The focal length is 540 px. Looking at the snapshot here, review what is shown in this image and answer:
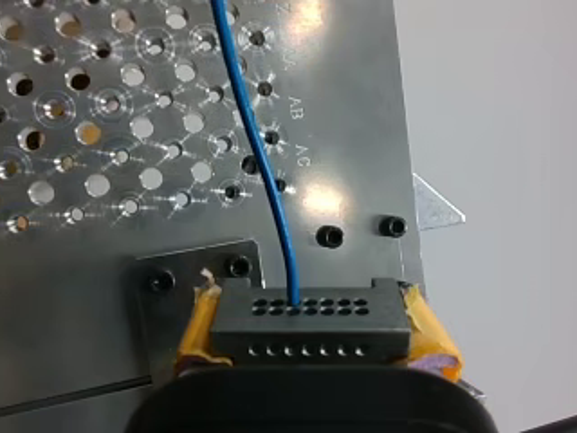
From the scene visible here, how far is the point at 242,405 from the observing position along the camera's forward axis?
0.075m

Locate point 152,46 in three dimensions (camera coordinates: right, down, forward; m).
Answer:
(-0.053, -0.066, 0.215)

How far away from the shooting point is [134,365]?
0.218 metres

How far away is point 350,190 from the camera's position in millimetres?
237

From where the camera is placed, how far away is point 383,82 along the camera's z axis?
0.238 m

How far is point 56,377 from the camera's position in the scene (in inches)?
8.34

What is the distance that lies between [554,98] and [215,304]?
0.257 metres

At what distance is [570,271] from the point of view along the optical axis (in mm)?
313

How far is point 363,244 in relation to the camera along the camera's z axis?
23.9 centimetres

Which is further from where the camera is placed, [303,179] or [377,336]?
[303,179]

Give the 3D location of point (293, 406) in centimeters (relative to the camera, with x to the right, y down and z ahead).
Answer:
(0.1, 2.6, 7.4)

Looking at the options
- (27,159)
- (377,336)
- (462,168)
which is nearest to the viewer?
(377,336)

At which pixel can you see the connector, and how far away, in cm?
(312, 320), 11.1 cm

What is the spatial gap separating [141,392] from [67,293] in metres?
0.049

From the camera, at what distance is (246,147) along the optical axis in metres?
0.225

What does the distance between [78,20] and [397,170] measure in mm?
142

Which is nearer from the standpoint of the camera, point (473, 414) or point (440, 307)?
point (473, 414)

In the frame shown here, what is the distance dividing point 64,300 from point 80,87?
8.1 centimetres
